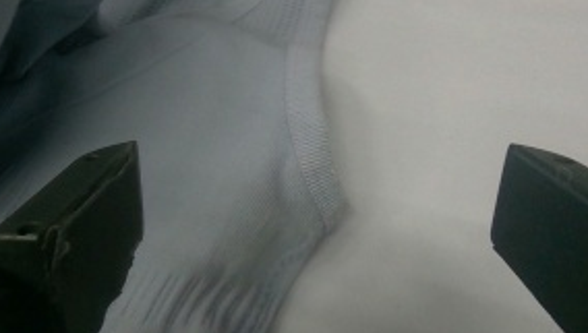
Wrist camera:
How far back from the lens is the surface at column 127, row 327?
Roughly 0.134 m from the viewpoint.
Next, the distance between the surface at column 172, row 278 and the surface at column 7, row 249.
roughly 0.089 m
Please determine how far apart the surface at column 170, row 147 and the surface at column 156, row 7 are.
Best guess: 0.100 m.
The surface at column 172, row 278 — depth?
Looks like 0.145 m.
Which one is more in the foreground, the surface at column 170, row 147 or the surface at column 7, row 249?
The surface at column 7, row 249 is nearer the lens.
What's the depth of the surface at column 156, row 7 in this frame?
It's 0.238 m away.
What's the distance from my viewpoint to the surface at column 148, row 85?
Roughly 0.204 m from the viewpoint.
